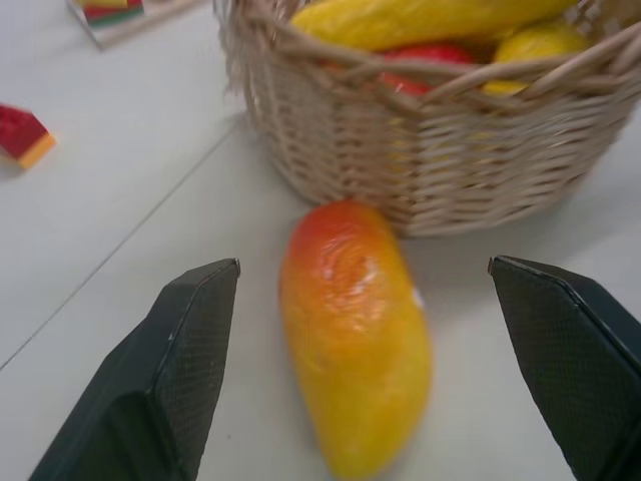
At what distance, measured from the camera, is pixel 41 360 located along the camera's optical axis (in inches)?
8.04

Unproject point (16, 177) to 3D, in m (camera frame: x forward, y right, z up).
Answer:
(0.285, -0.221, 0.047)

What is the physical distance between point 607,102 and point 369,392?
5.14 inches

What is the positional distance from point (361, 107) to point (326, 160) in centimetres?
4.4

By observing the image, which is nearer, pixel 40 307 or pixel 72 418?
pixel 72 418

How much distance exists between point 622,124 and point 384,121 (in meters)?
0.098

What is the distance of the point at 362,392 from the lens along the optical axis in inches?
5.26

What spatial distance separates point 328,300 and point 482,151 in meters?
0.081

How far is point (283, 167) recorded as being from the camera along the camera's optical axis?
0.235 metres

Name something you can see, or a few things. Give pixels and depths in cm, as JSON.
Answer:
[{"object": "mango", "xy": [357, 332], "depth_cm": 14.1}]

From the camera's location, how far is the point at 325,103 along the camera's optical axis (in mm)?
161

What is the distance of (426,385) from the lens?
0.467 feet

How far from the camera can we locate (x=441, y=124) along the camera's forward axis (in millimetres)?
141

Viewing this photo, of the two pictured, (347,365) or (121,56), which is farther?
(121,56)

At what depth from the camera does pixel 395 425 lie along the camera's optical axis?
13.3cm

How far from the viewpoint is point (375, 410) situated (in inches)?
5.20

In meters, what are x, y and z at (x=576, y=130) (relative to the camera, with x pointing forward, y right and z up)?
(0.147, 0.097, 0.042)

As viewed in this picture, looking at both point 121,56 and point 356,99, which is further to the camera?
point 121,56
